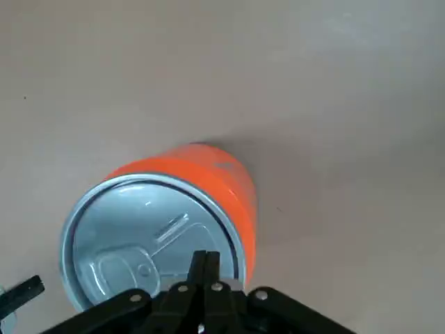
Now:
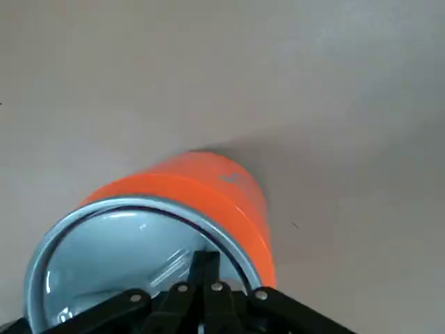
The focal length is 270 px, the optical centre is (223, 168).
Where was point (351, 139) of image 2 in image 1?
[329, 136]
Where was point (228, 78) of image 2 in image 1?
[225, 82]
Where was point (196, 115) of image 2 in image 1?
[197, 112]
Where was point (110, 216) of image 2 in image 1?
[130, 186]
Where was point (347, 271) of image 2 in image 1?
[324, 251]
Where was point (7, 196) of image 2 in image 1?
[31, 179]
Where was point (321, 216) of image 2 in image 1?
[303, 202]
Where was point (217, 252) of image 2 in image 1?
moved
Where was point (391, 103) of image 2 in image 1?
[364, 106]
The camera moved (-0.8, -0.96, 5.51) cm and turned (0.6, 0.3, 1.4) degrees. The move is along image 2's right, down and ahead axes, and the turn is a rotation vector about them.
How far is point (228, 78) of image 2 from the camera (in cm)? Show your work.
Same point in image 1: (225, 82)
Lens distortion: small
Corrected for the turn = (225, 82) rotated by (-0.6, -0.3, -1.4) degrees = (222, 85)
Shift in y = 85 − 78 = 7 px, too small to triangulate
Depth ≈ 32.9 cm
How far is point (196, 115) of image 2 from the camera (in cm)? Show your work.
Same point in image 1: (197, 112)
Lens distortion: small
Corrected for the turn = (197, 112) rotated by (-0.6, -0.3, -1.4) degrees = (194, 116)
Shift in x = 194 − 196 = -2 px, too small to triangulate
Depth ≈ 34.0 cm
